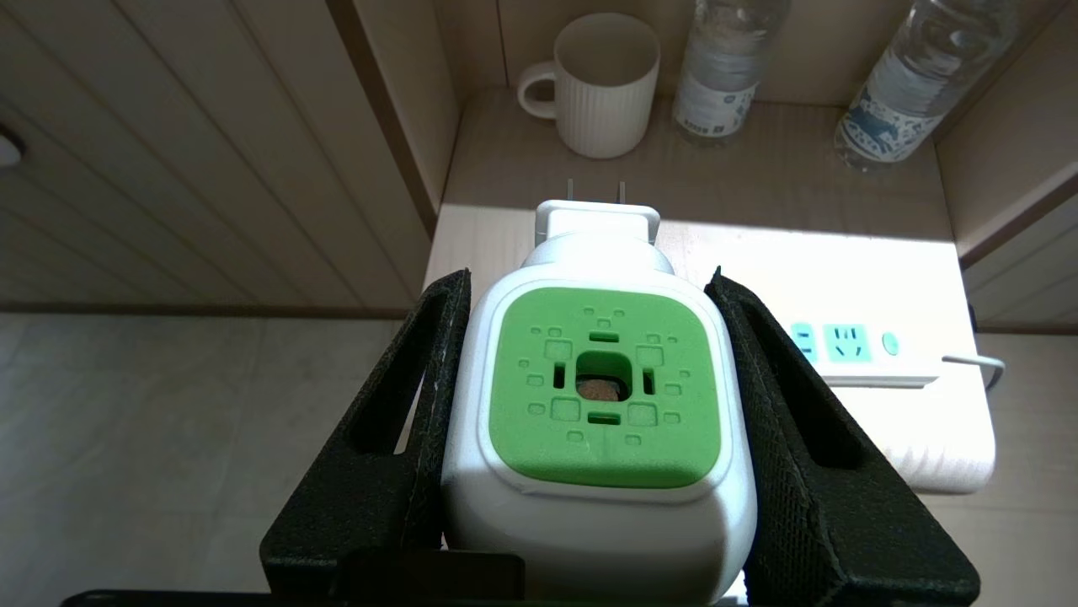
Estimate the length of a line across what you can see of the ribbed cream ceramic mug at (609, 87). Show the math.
True span ≈ 11.3 cm
Edges: (555, 41), (648, 120)
Apparent span = √((648 − 555)² + (120 − 41)²) = 122 px
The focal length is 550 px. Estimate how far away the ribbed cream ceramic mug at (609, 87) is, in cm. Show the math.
Depth = focal length × true span / apparent span = 550 × 11.3 / 122 = 50.9 cm
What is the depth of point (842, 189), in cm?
52.1
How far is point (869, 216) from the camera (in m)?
0.506
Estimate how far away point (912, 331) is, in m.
0.455
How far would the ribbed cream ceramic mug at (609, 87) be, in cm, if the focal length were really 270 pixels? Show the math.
Depth = focal length × true span / apparent span = 270 × 11.3 / 122 = 25.0 cm
